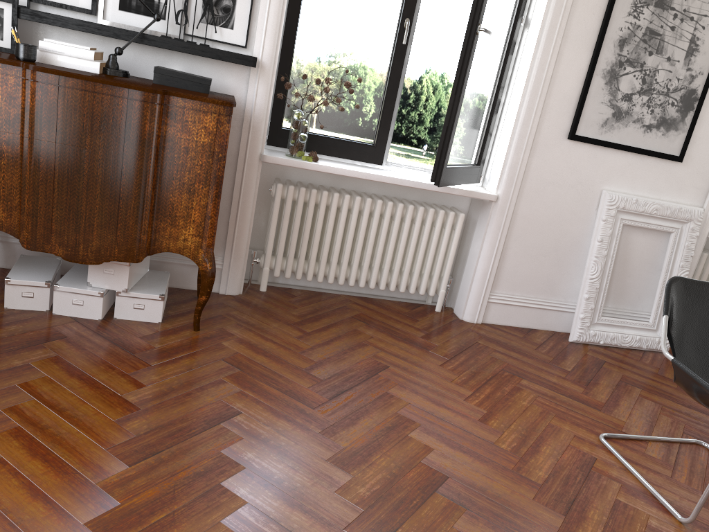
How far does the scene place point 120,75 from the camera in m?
3.04

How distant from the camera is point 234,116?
3.54 metres

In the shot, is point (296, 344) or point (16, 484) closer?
point (16, 484)

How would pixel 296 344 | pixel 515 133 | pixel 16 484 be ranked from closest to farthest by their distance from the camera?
1. pixel 16 484
2. pixel 296 344
3. pixel 515 133

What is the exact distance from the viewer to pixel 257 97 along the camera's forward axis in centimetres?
350

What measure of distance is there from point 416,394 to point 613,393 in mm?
1324

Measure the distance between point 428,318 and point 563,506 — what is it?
1.89 metres

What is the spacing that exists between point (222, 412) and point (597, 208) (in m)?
2.95

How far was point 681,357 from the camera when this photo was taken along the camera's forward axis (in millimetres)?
2776

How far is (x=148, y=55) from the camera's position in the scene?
3.35 meters

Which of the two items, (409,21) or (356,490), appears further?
(409,21)

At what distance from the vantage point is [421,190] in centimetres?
432

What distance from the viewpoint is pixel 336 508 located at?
7.04ft

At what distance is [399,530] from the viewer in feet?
6.91

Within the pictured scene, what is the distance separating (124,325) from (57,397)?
0.76m

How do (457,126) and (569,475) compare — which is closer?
(569,475)

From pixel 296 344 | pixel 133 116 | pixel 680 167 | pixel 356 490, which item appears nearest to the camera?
pixel 356 490

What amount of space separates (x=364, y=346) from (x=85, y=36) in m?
2.25

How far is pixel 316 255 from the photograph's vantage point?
13.3ft

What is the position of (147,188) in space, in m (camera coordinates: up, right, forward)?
(0.43, -0.98, 2.92)

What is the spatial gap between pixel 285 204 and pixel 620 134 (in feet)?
7.36

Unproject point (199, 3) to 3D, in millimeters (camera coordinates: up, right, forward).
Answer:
(1476, -831, 3282)

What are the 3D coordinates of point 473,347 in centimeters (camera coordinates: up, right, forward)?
(-43, 75, 386)
